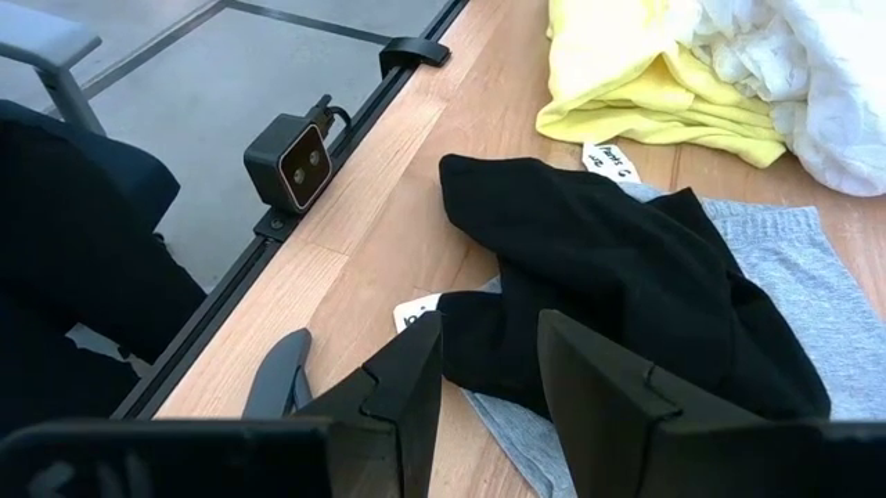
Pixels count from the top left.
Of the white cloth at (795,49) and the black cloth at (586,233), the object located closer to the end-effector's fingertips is the black cloth.
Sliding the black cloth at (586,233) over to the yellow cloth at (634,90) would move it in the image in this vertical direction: up.
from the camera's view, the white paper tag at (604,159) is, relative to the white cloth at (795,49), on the left.
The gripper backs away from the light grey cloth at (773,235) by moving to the left.
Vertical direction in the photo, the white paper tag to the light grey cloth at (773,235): down.
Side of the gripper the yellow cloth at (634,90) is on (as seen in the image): right
